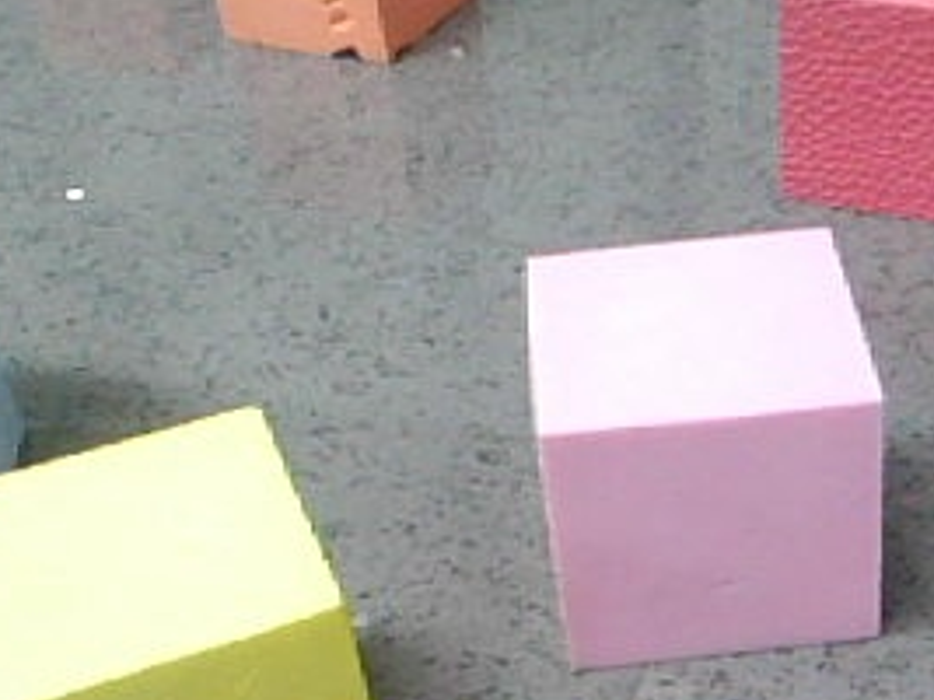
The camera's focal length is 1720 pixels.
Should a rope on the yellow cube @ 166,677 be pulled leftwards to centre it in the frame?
No.
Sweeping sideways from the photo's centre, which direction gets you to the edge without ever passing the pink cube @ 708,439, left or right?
Left.
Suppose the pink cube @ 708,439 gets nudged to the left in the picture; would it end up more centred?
Yes.
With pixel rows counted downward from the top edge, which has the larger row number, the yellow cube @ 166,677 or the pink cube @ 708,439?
The yellow cube.
